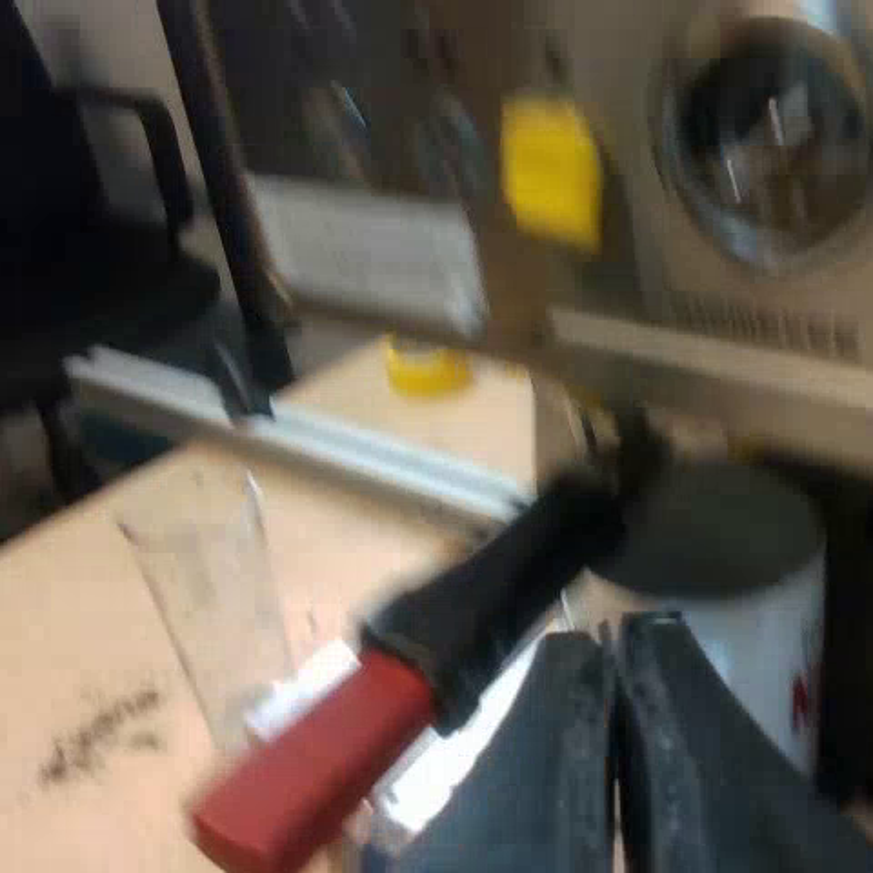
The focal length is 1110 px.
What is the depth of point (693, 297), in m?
0.218
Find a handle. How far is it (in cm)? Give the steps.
Pixel: (280, 804)
Edges: (286, 734), (351, 809)
Apparent span = √((351 - 286)² + (809 - 734)²) = 99 px
Actual span ≈ 1.9 cm
Distance = focal length · actual span / apparent span = 1110 · 1.9 / 99 = 21.3 cm
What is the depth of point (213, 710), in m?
0.471
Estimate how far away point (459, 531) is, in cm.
61.0
